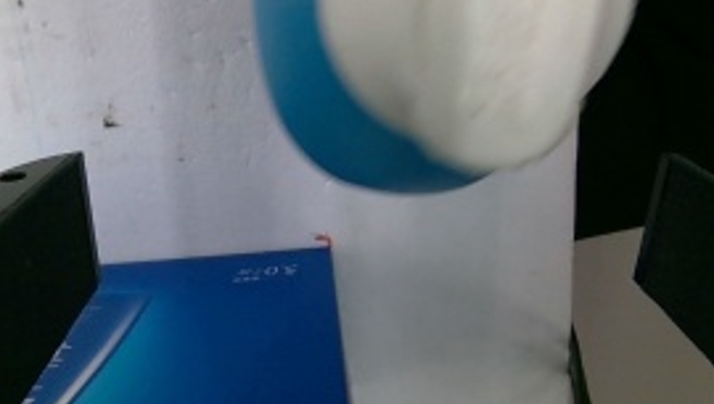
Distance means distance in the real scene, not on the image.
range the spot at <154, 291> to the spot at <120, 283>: 2.6 cm
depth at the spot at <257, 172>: 31.9 cm
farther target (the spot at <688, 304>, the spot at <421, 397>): The spot at <421, 397>
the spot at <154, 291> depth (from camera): 28.7 cm
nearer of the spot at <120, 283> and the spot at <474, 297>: The spot at <120, 283>
